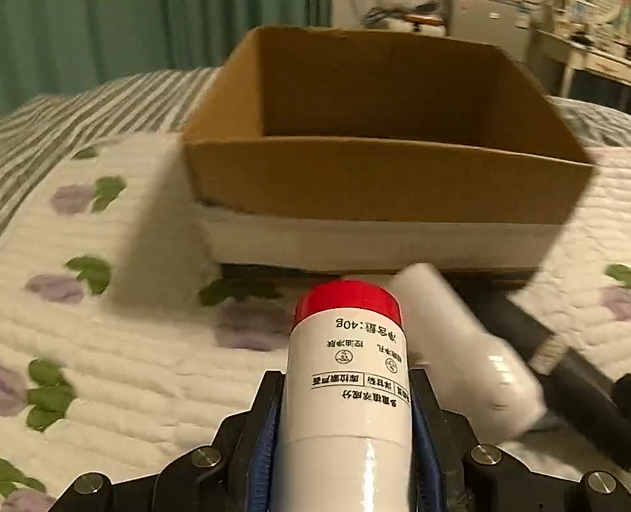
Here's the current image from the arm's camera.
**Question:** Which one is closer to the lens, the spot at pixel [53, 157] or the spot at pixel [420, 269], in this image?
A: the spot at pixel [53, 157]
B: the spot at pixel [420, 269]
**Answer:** B

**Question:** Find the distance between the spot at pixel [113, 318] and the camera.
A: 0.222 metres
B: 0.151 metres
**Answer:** A

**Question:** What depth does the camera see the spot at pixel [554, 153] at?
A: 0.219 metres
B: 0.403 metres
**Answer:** A

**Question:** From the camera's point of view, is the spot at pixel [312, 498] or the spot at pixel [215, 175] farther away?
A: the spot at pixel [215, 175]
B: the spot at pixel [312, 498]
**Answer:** A

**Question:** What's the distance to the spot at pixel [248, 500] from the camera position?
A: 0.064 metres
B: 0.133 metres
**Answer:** A

